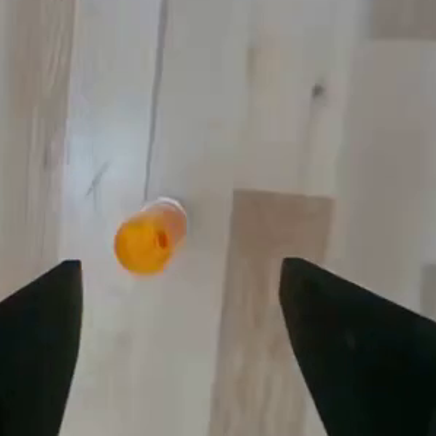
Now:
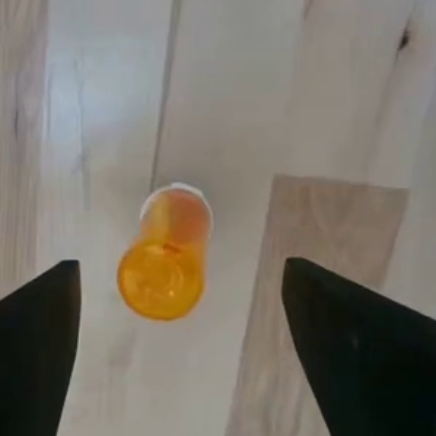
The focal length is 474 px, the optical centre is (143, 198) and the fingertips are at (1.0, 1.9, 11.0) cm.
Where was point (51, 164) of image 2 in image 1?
[70, 191]
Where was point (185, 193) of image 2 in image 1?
[169, 205]
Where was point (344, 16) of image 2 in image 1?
[275, 76]
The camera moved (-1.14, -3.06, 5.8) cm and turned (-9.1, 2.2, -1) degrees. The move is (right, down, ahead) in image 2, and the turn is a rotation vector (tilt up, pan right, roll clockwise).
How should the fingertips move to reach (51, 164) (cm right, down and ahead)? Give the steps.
Match in image 1: (70, 191)
Lens distortion: small
Corrected for the turn = (70, 191) rotated by (9.1, -2.2, 1) degrees = (51, 113)
Shift in y = 113 − 164 = -51 px
Pixels from centre = 113 − 198 = -85 px
Depth = (focal length × move down − pixels from centre × move ahead) / shift = (474 × (-3.06) − (-85) × 5.8) / (-51) = (-1450.44 − (-493)) / (-51) = -957.44 / (-51) = 18.8 cm
Right of the camera = (x − centre x) × depth / focal length = (51 − 143) × 18.8 / 474 = -3.6 cm
Down from the camera = (y − centre y) × depth / focal length = (164 − 198) × 18.8 / 474 = -1.3 cm
From the fingertips = (right, down, depth) − fingertips = (-3.6, -1.3, 18.8) − (1.0, 1.9, 11.0) = (-4.6, -3.2, 7.8) cm
Is that point where the fingertips would close? no
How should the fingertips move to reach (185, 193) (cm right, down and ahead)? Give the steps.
Match in image 1: (169, 205)
Lens distortion: small
Corrected for the turn = (169, 205) rotated by (9.1, -2.2, 1) degrees = (151, 130)
Shift in y = 130 − 193 = -63 px
Pixels from centre = 130 − 198 = -68 px
Depth = (focal length × move down − pixels from centre × move ahead) / shift = (474 × (-3.06) − (-68) × 5.8) / (-63) = (-1450.44 − (-394.4)) / (-63) = -1056.04 / (-63) = 16.8 cm
Right of the camera = (x − centre x) × depth / focal length = (185 − 143) × 16.8 / 474 = 1.5 cm
Down from the camera = (y − centre y) × depth / focal length = (193 − 198) × 16.8 / 474 = -0.2 cm
From the fingertips = (right, down, depth) − fingertips = (1.5, -0.2, 16.8) − (1.0, 1.9, 11.0) = (0.5, -2.1, 5.8) cm
Is that point where the fingertips would close? no
